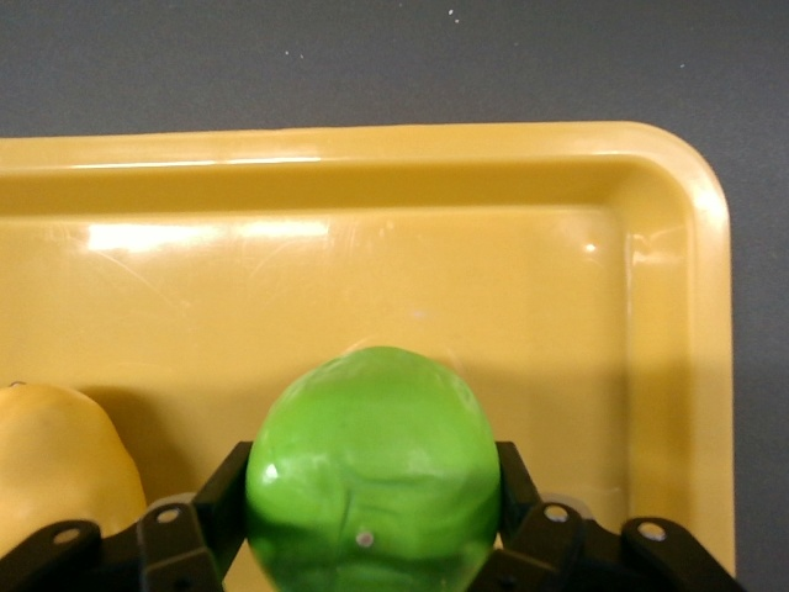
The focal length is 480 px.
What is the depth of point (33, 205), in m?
0.195
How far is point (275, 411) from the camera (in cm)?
13.8
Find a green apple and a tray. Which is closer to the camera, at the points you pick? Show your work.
Green apple: at (374, 468), depth ≈ 12.1 cm
Tray: at (185, 270), depth ≈ 19.9 cm
Depths: 12.1 < 19.9
Closer: green apple
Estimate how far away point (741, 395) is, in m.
0.192
